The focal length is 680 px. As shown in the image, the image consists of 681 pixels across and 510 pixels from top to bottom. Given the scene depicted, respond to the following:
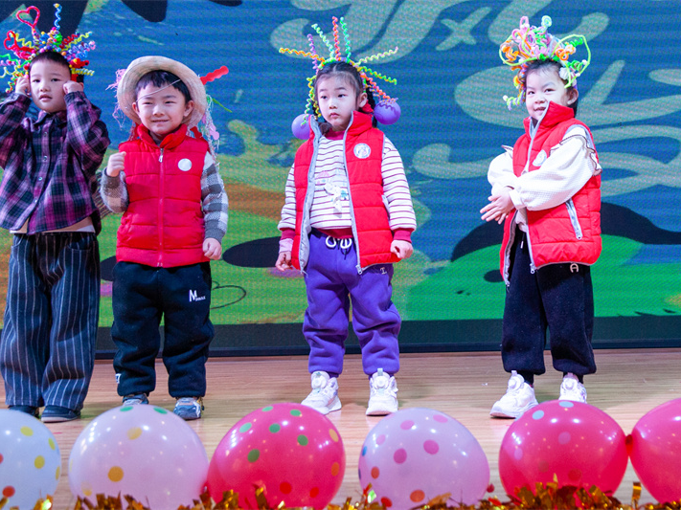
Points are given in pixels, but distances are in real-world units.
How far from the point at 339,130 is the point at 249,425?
137 cm

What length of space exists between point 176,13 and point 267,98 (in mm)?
644

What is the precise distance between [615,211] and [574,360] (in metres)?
1.59

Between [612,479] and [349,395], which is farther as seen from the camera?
[349,395]

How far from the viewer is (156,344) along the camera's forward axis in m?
2.34

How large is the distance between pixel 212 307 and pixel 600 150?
7.15ft

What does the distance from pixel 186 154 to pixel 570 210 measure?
1278 millimetres

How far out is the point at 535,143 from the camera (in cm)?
227

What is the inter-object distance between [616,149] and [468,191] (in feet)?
2.62

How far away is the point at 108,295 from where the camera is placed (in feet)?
11.7

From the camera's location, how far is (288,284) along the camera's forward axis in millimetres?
3588

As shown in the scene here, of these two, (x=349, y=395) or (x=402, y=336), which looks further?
(x=402, y=336)

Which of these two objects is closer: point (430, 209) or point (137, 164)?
point (137, 164)

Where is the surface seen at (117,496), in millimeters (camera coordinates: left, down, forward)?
(409, 442, 1255)

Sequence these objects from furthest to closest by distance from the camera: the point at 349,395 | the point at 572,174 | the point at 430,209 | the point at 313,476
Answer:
1. the point at 430,209
2. the point at 349,395
3. the point at 572,174
4. the point at 313,476

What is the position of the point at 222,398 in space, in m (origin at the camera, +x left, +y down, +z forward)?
(0.44, 0.54, 2.55)

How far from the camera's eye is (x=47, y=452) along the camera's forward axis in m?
1.35

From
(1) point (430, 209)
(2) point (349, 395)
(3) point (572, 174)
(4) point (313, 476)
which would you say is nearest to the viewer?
(4) point (313, 476)

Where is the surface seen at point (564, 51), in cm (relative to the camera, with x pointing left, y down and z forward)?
(-73, -67, 223)

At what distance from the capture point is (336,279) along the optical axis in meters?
2.37

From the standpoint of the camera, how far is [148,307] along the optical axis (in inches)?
90.4

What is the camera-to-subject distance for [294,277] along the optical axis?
141 inches

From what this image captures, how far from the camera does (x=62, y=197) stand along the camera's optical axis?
7.39 ft
